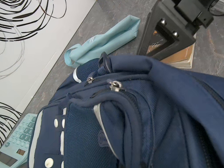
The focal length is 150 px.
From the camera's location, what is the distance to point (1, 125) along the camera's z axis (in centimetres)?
57.3

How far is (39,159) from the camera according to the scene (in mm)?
290

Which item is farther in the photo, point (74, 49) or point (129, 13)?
point (129, 13)

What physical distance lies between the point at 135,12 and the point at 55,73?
1.210ft

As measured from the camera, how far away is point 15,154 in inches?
17.16

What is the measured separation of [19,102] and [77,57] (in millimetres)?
303

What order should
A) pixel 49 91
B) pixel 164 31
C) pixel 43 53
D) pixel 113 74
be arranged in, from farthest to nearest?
pixel 43 53 → pixel 49 91 → pixel 164 31 → pixel 113 74

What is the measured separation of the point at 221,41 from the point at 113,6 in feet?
1.528

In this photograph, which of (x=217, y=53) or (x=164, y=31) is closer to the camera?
(x=164, y=31)

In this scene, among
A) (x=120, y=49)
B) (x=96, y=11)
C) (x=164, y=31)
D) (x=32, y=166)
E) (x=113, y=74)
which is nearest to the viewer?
(x=113, y=74)

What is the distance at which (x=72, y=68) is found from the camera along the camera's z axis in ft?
1.848

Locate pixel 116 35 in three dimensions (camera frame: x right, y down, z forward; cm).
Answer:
(1.7, -13.6, 45.3)

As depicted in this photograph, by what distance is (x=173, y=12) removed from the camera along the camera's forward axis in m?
0.168

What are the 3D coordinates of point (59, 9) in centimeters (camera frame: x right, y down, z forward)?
(-21.7, -29.5, 67.1)

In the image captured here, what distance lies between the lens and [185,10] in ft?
0.537

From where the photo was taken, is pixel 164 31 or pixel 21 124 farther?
pixel 21 124

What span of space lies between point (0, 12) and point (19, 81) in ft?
0.712

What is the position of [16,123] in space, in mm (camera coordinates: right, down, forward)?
(-321, 127, 568)

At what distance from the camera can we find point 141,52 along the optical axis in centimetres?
20.2

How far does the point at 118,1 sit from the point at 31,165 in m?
0.615

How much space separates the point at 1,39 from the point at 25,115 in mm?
247

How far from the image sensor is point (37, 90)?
634 millimetres

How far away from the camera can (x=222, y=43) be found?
1.000 feet
